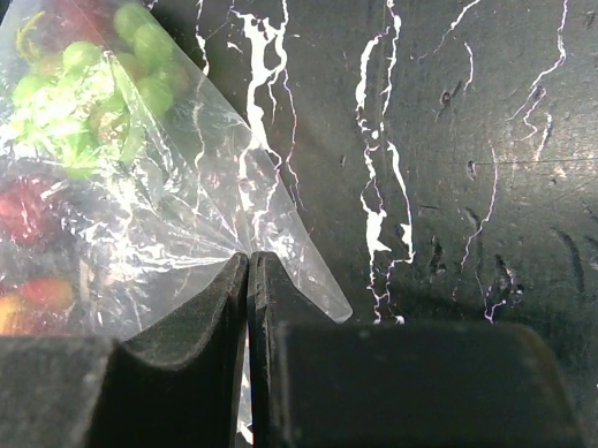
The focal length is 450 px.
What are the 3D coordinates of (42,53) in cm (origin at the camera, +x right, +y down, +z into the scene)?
(-11.4, -7.6, 19.1)

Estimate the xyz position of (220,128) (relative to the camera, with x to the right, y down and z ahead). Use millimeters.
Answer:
(-35, -42, 198)

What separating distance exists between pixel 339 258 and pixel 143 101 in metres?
0.103

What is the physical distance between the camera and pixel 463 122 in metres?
0.153

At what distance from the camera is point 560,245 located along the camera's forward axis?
138 millimetres

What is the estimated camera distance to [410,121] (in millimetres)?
163

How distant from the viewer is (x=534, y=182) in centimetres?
14.2

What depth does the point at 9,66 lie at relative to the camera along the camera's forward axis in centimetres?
19.5

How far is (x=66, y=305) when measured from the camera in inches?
7.62

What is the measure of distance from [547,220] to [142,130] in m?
0.154

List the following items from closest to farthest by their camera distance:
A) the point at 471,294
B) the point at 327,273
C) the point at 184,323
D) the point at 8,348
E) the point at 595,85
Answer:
the point at 8,348, the point at 184,323, the point at 595,85, the point at 471,294, the point at 327,273

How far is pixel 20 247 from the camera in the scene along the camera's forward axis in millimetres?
193

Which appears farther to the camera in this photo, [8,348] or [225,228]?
[225,228]

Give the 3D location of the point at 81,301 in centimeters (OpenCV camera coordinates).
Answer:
(-9.5, 3.4, 19.3)

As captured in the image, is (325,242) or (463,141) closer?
(463,141)

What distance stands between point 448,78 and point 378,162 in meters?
0.037

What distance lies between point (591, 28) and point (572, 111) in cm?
2.4

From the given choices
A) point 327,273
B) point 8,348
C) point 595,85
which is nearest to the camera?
point 8,348

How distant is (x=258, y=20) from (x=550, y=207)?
5.56 inches

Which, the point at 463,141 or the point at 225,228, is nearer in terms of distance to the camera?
the point at 463,141

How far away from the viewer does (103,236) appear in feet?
0.635

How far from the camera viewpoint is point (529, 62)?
14.1cm

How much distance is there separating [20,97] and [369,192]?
0.516ft
